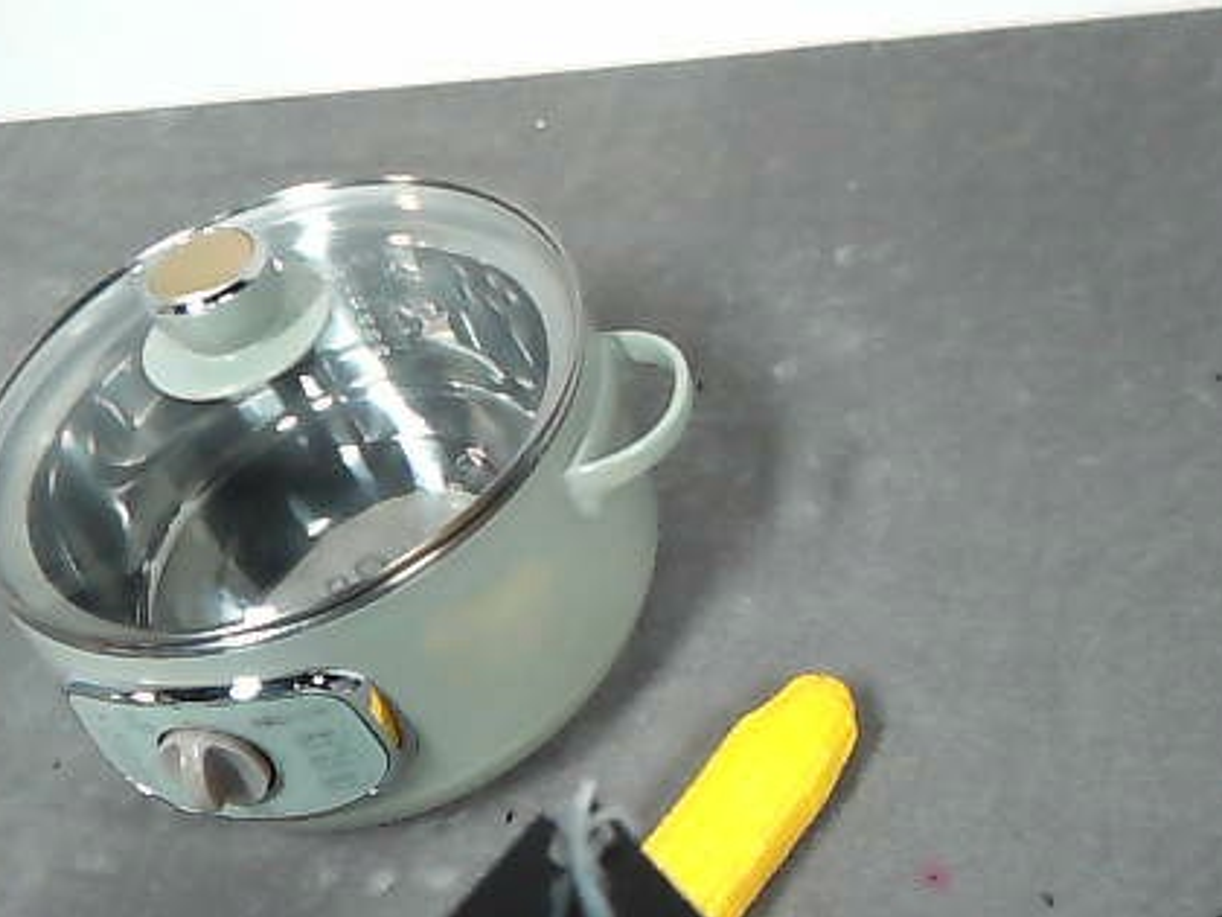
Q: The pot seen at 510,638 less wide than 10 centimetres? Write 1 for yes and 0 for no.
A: 0
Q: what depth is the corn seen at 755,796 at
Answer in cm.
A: It's 44.3 centimetres away.
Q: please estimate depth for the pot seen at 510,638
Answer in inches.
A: Looks like 17.7 inches.
